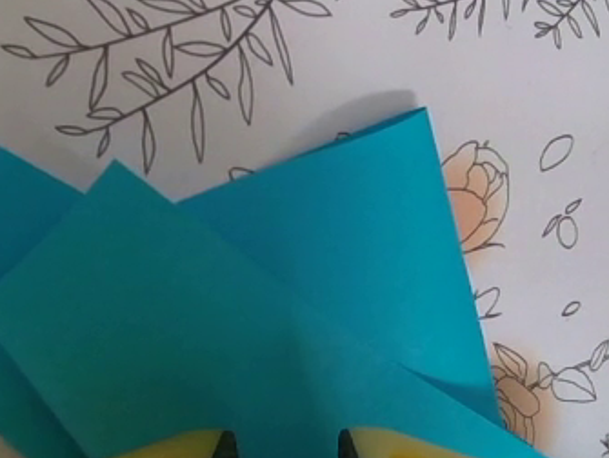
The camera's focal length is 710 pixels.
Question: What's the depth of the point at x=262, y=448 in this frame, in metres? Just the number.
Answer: 0.097

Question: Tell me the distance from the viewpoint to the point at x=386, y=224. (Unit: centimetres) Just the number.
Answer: 10.0

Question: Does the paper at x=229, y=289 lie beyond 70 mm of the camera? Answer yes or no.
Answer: Yes.

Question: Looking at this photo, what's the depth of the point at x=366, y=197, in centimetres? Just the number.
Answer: 9.8

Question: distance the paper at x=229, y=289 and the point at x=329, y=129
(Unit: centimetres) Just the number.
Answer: 2.6

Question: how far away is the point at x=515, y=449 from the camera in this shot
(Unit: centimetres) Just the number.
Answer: 11.8

